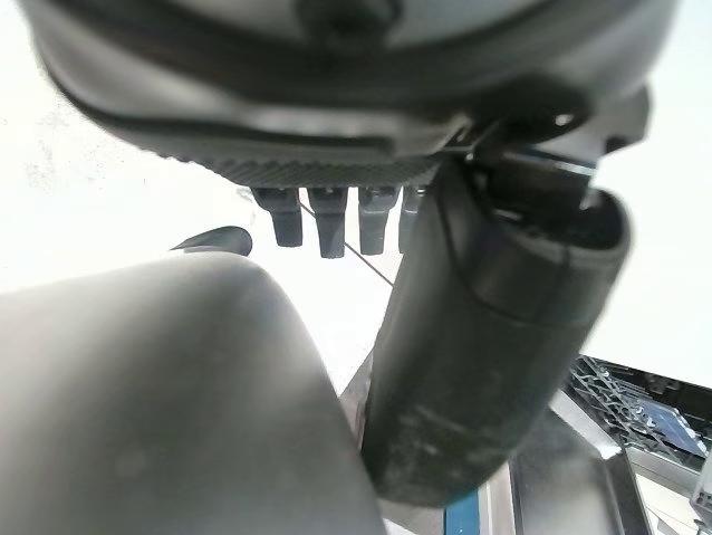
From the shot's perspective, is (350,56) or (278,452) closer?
(350,56)

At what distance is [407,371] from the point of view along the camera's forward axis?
0.206 feet

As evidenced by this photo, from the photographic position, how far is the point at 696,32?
0.12 meters

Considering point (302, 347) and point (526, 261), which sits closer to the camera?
point (526, 261)

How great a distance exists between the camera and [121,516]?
61mm

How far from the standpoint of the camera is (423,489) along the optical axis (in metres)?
0.08

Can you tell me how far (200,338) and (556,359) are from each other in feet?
0.28

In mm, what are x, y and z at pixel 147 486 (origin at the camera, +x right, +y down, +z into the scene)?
(-41, 43, 66)

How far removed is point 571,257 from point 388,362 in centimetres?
3.9

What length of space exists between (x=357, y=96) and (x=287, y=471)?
0.08m

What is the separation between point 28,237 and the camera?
20.07 inches

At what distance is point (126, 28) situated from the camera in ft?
0.14

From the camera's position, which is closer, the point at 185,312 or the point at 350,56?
the point at 350,56

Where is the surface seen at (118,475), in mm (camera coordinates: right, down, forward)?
(-46, 41, 66)

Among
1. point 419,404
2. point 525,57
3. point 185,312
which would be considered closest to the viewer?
point 525,57

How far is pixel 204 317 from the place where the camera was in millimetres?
100

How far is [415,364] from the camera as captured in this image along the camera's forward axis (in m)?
0.06

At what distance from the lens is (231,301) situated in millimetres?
109

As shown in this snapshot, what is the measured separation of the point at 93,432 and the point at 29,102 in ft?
2.10

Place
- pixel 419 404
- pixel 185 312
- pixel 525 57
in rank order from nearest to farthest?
pixel 525 57 → pixel 419 404 → pixel 185 312

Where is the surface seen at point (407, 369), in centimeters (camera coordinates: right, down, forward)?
(1.0, 1.9, 6.3)

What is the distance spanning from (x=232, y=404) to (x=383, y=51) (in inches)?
3.13

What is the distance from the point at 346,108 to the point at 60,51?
3.5cm
